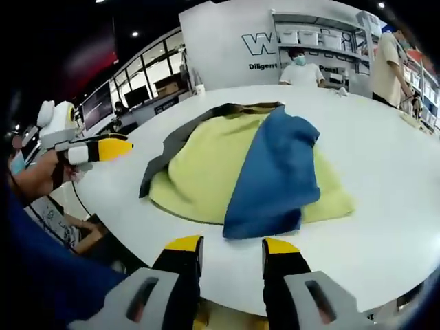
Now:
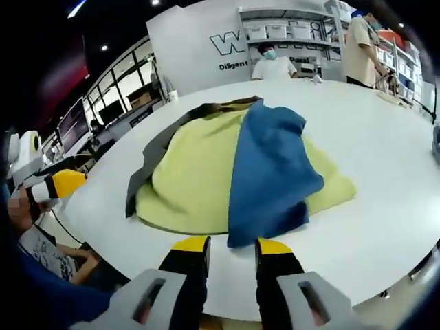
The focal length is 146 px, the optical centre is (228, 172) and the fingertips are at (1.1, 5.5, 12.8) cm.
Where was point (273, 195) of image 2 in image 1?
[271, 200]
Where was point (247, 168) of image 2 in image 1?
[254, 171]
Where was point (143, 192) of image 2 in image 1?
[158, 177]
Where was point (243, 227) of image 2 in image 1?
[239, 223]
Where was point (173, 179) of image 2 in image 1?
[187, 171]
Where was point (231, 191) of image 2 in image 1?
[235, 189]
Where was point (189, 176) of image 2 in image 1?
[202, 170]
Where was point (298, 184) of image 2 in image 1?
[298, 193]
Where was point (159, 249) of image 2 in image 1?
[165, 232]
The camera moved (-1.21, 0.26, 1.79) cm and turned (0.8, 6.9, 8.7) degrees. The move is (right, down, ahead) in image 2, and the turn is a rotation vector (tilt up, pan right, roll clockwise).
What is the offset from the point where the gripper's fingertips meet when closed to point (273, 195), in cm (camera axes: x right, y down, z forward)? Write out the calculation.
Match in image 1: (271, 200)
Lens distortion: small
Without the rotation = (271, 200) rotated by (-0.8, -6.9, -8.7) degrees = (256, 196)
Disparity in x = 256 - 273 = -17 px
Pixels from centre = 256 - 228 = 28 px
Depth = (focal length * move right - pixels from centre * move ahead) / disparity = (146 * (-1.21) - 28 * 1.79) / (-17) = (-176.66 - 50.12) / (-17) = -226.78 / (-17) = 13.3 cm
Right of the camera: about 4.3 cm
Down from the camera: about 2.3 cm
From the fingertips = (right, down, depth) - fingertips = (4.3, 2.3, 13.3) - (1.1, 5.5, 12.8) = (3.2, -3.2, 0.5) cm
Would the fingertips close on that exact spot? no
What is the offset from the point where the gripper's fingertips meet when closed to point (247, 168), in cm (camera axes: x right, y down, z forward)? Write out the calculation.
Match in image 1: (254, 171)
Lens distortion: small
Without the rotation = (254, 171) rotated by (-0.8, -6.9, -8.7) degrees = (236, 170)
Disparity in x = 236 - 247 = -11 px
Pixels from centre = 236 - 228 = 8 px
Depth = (focal length * move right - pixels from centre * move ahead) / disparity = (146 * (-1.21) - 8 * 1.79) / (-11) = (-176.66 - 14.32) / (-11) = -190.98 / (-11) = 17.4 cm
Right of the camera = (x - centre x) * depth / focal length = (247 - 228) * 17.4 / 146 = 2.3 cm
Down from the camera = (y - centre y) * depth / focal length = (168 - 172) * 17.4 / 146 = -0.5 cm
From the fingertips = (right, down, depth) - fingertips = (2.3, -0.5, 17.4) - (1.1, 5.5, 12.8) = (1.2, -6.0, 4.6) cm
Would the fingertips close on that exact spot? no
